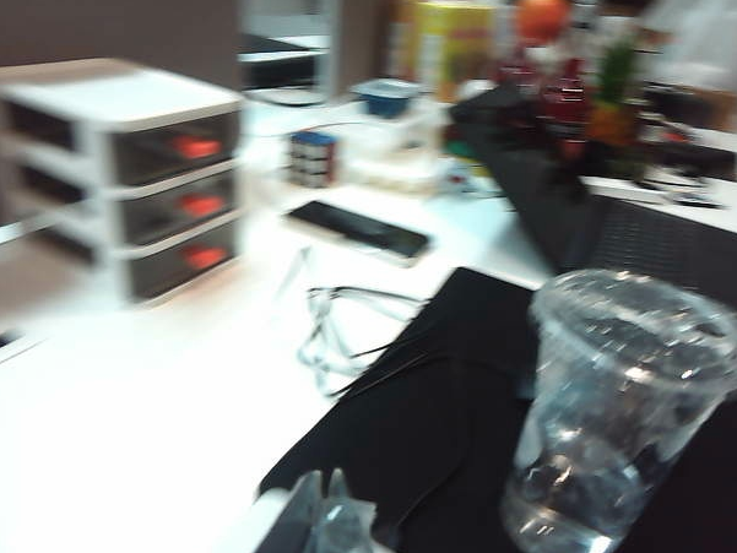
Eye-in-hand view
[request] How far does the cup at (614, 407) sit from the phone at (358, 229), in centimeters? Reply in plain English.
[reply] The distance is about 41.0 centimetres.
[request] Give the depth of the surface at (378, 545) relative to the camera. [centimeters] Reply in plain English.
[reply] Roughly 28.8 centimetres from the viewpoint.
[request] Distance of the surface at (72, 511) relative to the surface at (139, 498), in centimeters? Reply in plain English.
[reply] It's about 3.2 centimetres.
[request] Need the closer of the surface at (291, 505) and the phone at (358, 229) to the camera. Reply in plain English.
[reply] Looks like the surface at (291, 505).
